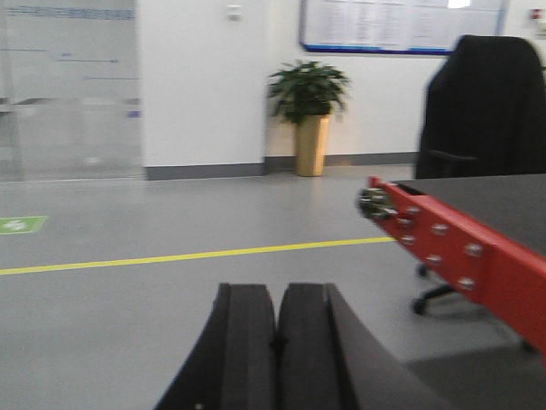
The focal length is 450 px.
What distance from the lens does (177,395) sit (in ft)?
0.272

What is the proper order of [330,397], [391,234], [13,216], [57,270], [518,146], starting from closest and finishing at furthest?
[330,397] → [391,234] → [518,146] → [57,270] → [13,216]

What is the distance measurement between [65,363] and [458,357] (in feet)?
4.590

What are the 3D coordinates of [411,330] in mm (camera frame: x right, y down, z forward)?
(552, 501, 1772)

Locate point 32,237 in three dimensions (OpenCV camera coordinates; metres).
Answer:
(-1.411, 0.188, 2.637)

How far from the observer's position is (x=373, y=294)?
6.653ft

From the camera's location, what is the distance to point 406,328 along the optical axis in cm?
179.0

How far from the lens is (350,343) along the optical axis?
0.290 ft

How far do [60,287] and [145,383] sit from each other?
81.8 cm

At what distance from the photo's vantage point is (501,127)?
6.110 feet

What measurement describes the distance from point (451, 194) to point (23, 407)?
136.0cm

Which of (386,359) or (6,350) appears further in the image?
(6,350)

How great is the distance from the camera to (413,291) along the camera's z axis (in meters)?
2.060

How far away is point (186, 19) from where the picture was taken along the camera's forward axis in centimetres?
360.0

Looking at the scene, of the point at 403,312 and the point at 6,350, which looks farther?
the point at 403,312

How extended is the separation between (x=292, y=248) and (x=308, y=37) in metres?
2.397

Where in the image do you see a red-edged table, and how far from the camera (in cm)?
[458, 255], 68.6 cm

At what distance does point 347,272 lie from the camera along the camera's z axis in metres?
2.225
